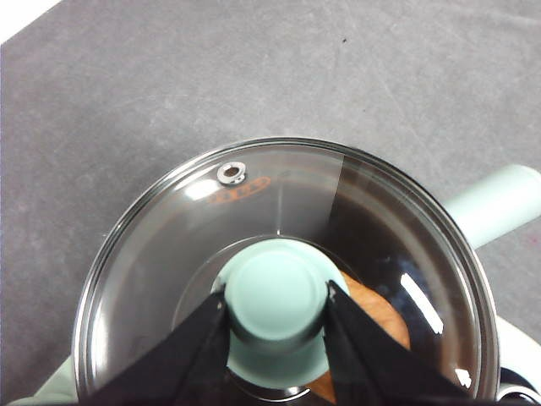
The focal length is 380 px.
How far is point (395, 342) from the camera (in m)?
0.084
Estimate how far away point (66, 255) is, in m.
0.310
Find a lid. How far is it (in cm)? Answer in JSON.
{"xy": [324, 194], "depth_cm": 18.7}
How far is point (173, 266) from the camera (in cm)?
17.1
